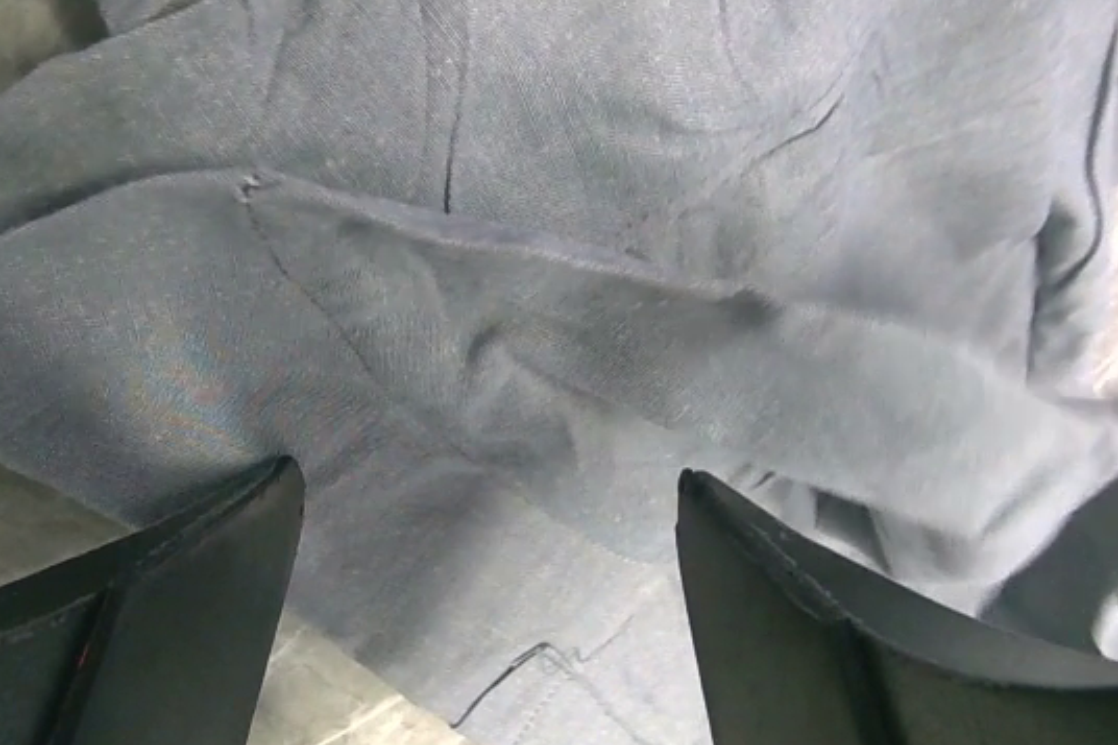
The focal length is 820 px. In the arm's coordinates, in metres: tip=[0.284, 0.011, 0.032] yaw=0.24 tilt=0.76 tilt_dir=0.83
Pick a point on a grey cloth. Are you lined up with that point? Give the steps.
Grey cloth: pixel (509, 201)
Where the gripper would land if lowered straight down: (422, 436)
Error right in the image: about 0.018 m
Error up in the image: about 0.045 m
Image right, in the arm's axes = (cos(yaw), sin(yaw)) = (cos(0.24), sin(0.24)) = (0.971, 0.238)
Image up, in the arm's axes = (-sin(yaw), cos(yaw)) = (-0.238, 0.971)
Move = error right * image right + error up * image up = 0.018 * (0.971, 0.238) + 0.045 * (-0.238, 0.971) = (0.007, 0.048) m
New position = tip + move = (0.284, 0.011) + (0.007, 0.048) = (0.291, 0.059) m
Distance to move = sqrt(0.007^2 + 0.048^2) = 0.049 m
Lined up (within 0.02 m)? 0.049 >= 0.02, so no
